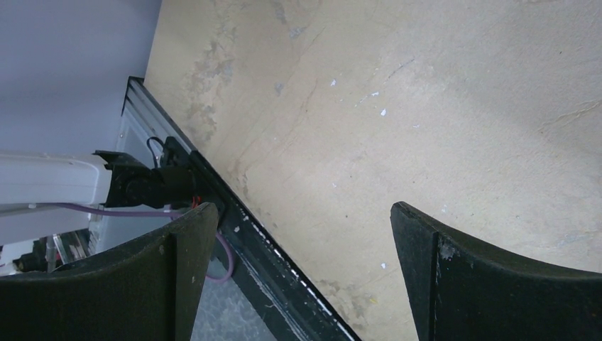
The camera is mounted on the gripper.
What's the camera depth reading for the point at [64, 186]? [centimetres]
approx. 37.1 cm

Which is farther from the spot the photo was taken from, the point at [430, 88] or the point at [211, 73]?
the point at [211, 73]

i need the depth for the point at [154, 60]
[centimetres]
approx. 59.0 cm

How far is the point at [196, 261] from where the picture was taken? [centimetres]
approx. 12.1 cm

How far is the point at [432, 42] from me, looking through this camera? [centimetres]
approx. 28.1 cm

